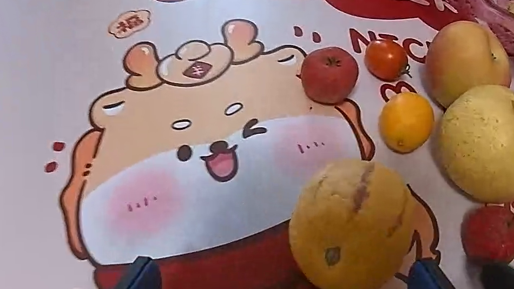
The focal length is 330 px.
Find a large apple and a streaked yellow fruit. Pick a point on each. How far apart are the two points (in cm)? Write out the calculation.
Large apple: at (467, 70), depth ≈ 17.4 cm
Streaked yellow fruit: at (350, 227), depth ≈ 11.1 cm
Offset in the image plane ≈ 12.1 cm
Depth offset = 17.4 - 11.1 = 6.3 cm
Distance = √(offset in the image plane² + depth offset²) = √(12.1² + 6.3²) = 13.6 cm
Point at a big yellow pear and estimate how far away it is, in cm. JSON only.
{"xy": [494, 143], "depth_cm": 13.7}
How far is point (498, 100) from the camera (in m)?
0.143
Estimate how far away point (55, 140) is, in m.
0.171
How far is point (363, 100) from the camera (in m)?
0.209
